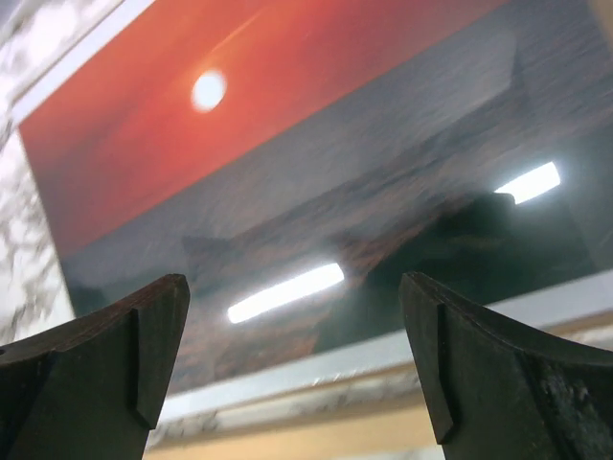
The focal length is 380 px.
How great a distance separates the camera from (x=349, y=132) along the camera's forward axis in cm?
21.3

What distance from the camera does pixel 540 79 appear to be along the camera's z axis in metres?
0.176

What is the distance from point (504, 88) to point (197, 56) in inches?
7.51

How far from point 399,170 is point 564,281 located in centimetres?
9.5

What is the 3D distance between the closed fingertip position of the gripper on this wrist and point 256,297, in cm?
10.1

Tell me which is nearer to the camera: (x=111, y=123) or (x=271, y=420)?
(x=271, y=420)

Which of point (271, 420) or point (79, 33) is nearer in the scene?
point (271, 420)

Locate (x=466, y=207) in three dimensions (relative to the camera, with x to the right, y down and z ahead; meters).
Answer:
(0.080, -0.013, 0.191)

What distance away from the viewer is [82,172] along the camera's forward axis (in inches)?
12.05

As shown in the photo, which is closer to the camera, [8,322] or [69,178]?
[69,178]

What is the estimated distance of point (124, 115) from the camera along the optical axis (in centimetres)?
28.3

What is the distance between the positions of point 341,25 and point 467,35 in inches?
2.70

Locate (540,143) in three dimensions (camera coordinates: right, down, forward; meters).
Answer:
(0.110, -0.042, 0.177)

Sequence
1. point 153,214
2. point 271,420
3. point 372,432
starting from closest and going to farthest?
point 372,432, point 271,420, point 153,214

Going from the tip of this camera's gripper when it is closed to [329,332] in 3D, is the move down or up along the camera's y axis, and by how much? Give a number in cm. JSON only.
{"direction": "down", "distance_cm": 4.0}

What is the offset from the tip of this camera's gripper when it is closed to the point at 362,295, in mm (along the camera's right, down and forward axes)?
(37, 17, 66)

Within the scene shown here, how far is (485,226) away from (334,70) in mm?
119

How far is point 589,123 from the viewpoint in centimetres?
16.9

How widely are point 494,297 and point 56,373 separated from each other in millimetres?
184

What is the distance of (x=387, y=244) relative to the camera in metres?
0.208

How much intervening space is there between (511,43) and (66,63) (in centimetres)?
33.0

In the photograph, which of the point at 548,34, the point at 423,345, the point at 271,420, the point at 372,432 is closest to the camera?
the point at 423,345

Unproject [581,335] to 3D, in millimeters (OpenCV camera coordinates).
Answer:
(128, 49, 175)

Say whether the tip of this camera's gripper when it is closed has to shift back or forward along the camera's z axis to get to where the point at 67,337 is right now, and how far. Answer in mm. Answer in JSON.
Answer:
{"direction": "back", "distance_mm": 66}

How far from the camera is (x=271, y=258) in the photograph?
237mm

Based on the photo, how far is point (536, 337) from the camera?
8.0 cm

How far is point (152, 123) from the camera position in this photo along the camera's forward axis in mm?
271
